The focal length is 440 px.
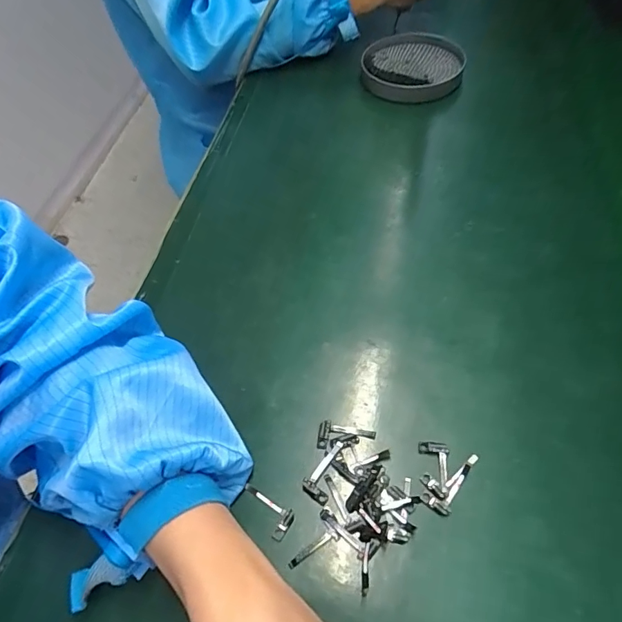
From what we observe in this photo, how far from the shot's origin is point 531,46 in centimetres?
62.1

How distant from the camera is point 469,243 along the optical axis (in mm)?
373

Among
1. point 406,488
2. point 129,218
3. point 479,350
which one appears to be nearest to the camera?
point 406,488

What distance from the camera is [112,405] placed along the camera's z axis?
22.2 cm

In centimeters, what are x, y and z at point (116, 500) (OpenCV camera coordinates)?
(-9.4, 9.1, 21.4)

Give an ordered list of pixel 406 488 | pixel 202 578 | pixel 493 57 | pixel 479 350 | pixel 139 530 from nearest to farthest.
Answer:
pixel 202 578 < pixel 139 530 < pixel 406 488 < pixel 479 350 < pixel 493 57

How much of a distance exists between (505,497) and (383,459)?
0.245 ft

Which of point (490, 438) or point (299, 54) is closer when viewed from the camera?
point (490, 438)

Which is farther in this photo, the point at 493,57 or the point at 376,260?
the point at 493,57

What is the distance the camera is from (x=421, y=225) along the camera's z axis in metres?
0.388

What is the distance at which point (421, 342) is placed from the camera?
32.7 centimetres

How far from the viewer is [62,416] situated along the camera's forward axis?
22.8cm

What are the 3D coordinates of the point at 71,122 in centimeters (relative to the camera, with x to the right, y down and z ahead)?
(-89.3, -70.2, 165.9)

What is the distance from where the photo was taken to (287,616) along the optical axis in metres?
0.194

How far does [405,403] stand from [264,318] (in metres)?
0.128

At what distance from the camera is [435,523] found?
10.20 inches

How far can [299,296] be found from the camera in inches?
14.21

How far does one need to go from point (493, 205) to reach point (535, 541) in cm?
26.9

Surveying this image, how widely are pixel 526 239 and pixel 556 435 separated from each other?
16.7cm

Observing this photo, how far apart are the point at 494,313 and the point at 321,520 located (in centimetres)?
19.6

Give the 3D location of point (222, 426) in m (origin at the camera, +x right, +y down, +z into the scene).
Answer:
(-0.054, 0.071, 0.274)

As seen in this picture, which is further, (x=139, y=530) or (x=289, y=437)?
(x=289, y=437)
